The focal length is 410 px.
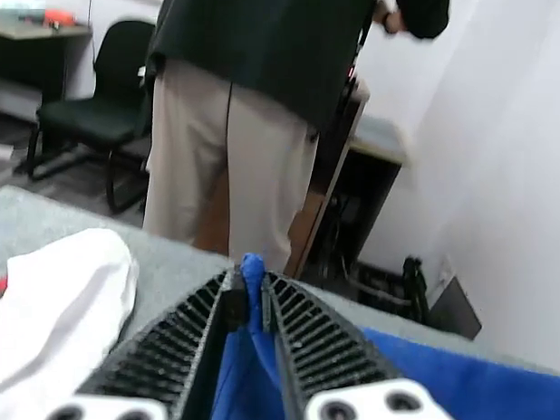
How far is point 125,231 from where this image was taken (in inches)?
26.74

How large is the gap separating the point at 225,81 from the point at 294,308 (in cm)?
71.8

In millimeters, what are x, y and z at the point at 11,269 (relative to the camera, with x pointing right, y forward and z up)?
(-347, 524, -77)

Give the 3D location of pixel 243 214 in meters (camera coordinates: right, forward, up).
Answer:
(-0.082, 0.917, -0.009)

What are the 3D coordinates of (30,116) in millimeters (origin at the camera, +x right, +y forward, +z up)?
(-1233, 1999, 463)

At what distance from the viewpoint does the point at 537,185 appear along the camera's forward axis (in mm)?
1089

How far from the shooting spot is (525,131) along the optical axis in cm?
118.4

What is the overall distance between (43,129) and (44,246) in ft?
4.066

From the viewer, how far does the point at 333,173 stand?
122.6 cm

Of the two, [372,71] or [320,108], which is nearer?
[320,108]

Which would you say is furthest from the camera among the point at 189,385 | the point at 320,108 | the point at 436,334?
the point at 320,108

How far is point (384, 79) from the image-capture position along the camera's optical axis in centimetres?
153.3

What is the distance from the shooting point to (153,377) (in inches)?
3.25

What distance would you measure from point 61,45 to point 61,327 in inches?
70.82

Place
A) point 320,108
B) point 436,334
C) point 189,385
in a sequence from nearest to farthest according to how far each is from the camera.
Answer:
point 189,385
point 436,334
point 320,108

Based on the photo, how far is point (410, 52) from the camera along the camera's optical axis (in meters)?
1.483

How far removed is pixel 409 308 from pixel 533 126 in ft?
2.296

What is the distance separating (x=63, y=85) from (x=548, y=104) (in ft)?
6.467

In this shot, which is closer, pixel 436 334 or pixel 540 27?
pixel 436 334

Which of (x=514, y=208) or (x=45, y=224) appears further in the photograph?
(x=514, y=208)

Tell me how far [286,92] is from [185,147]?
26.0 cm

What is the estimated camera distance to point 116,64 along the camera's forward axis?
5.979 ft

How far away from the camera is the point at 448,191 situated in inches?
59.09
